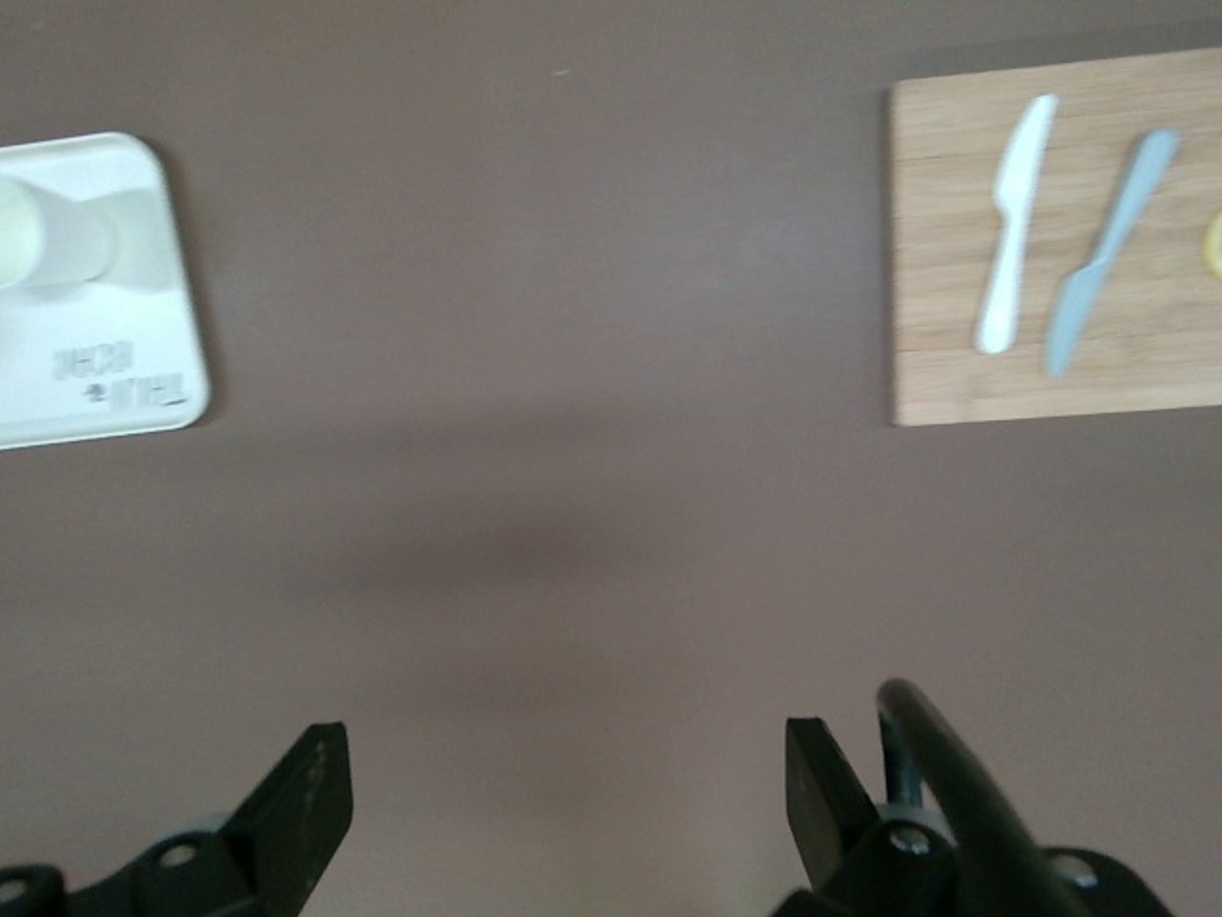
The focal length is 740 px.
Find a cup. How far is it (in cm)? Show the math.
Pixel: (48, 237)
Edges: (58, 195), (58, 283)
Span in the image = 283 − 195 = 88 px
Real span ≈ 6.4 cm
Depth = focal length × real span ÷ span in the image = 740 × 6.4 ÷ 88 = 53.8 cm
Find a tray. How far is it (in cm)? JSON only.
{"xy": [115, 383], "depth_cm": 57.8}
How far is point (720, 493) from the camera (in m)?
0.571
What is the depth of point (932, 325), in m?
0.530
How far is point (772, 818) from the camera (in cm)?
62.1
